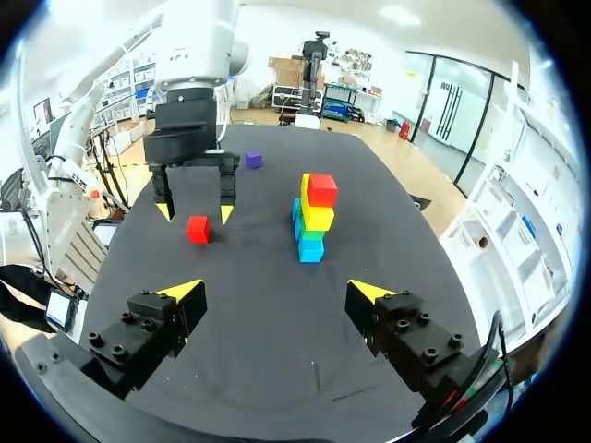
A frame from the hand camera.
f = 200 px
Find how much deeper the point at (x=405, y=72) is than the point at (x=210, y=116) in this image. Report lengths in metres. 2.873 m
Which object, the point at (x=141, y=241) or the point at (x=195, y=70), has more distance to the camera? the point at (x=141, y=241)
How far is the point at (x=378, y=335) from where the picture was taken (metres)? 0.062 m
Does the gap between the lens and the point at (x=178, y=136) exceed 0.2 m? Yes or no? no
